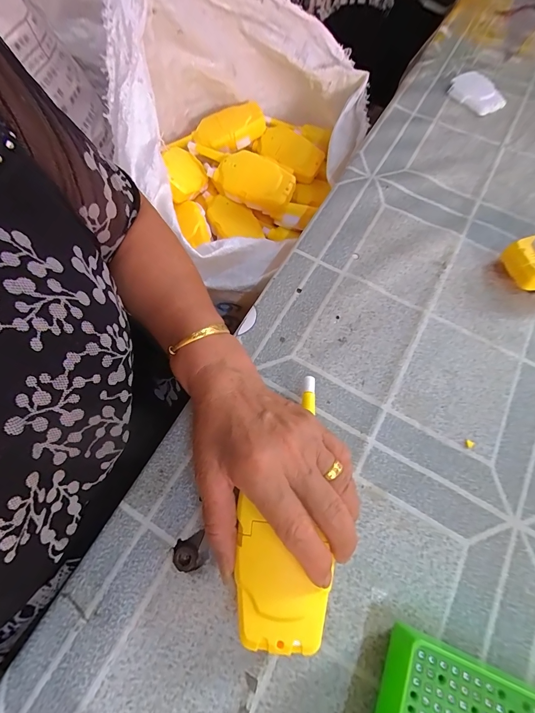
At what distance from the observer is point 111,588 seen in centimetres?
21.4

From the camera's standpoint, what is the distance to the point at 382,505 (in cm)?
23.4

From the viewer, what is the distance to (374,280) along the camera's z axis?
0.302m

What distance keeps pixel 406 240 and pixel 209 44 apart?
344 millimetres

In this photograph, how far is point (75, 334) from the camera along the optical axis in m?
0.179

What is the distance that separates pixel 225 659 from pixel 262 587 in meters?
0.064

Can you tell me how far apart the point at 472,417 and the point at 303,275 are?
0.191 meters

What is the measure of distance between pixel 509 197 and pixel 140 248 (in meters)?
0.370

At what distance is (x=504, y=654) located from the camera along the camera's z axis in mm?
201

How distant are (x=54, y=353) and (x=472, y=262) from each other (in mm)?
353

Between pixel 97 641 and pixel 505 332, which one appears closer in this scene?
pixel 97 641

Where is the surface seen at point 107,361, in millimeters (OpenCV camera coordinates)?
(-100, 3, 198)

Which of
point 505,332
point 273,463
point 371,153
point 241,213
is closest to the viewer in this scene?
point 273,463

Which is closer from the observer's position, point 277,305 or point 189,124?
point 277,305

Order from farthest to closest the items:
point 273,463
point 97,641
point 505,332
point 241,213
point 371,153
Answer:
point 241,213 > point 371,153 > point 505,332 > point 97,641 > point 273,463

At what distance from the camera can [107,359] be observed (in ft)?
0.650

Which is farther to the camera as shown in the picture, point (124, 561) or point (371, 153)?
point (371, 153)

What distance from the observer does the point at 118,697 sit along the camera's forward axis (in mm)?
195

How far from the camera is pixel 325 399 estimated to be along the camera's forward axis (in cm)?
26.4

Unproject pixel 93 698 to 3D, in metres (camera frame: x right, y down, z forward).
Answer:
(-0.106, 0.209, 0.193)

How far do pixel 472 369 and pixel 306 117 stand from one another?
1.497ft

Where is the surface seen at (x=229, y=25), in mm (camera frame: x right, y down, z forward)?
(-45, -396, 378)

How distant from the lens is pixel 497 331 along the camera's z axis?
28.1 centimetres
